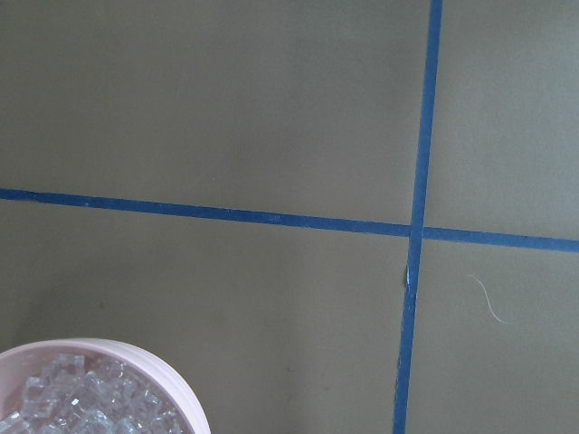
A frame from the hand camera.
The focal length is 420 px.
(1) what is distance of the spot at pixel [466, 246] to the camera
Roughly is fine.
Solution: 35 centimetres
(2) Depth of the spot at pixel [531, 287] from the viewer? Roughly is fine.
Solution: 34 centimetres
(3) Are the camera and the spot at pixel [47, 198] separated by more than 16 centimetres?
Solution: yep
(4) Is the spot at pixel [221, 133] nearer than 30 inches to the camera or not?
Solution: yep
